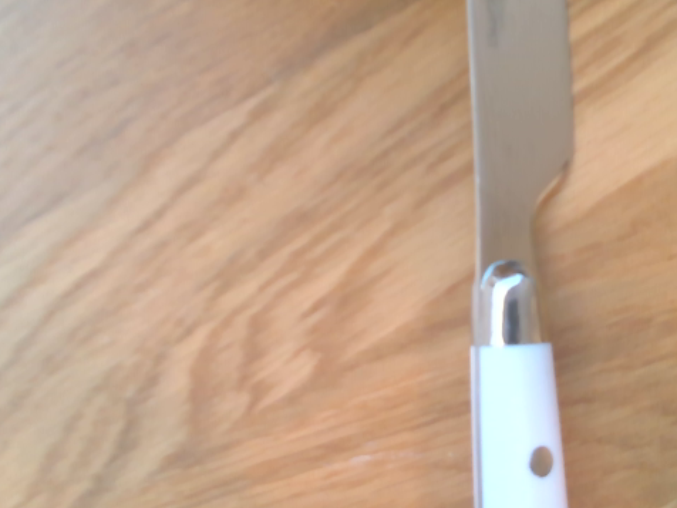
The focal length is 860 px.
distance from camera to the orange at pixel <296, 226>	No orange in view
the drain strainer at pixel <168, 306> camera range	Not in this picture
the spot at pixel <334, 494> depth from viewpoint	5.6 inches
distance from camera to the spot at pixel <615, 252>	5.6 inches
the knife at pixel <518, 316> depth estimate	5.4 inches
